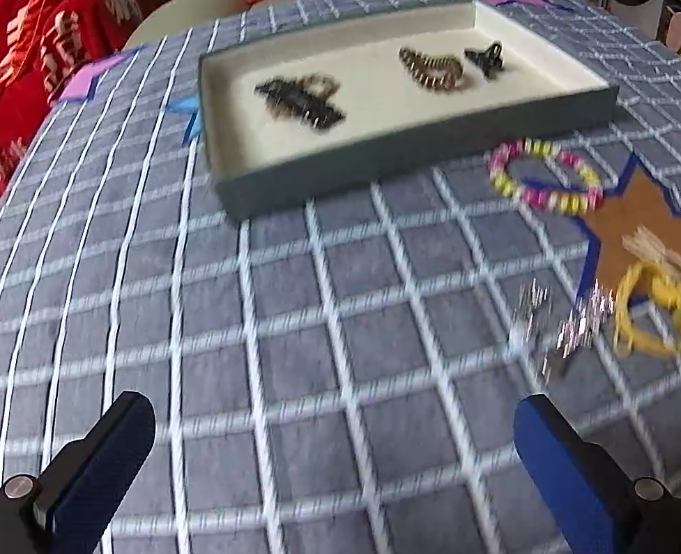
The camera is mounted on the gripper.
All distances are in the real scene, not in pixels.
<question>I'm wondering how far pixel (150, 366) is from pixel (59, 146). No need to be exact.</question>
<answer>About 31 centimeters</answer>
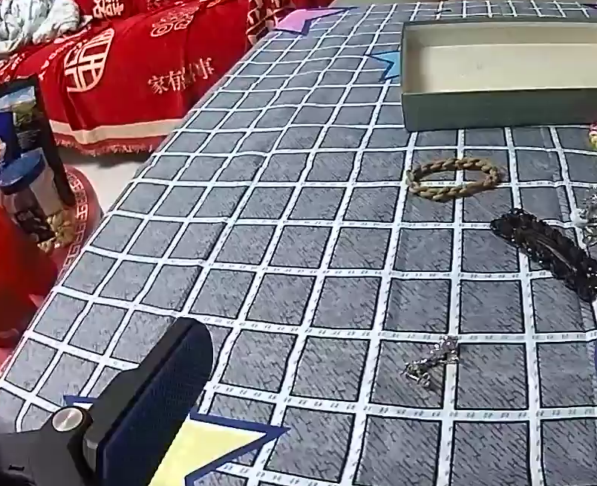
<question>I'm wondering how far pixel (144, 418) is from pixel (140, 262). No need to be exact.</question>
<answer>About 25 centimeters</answer>
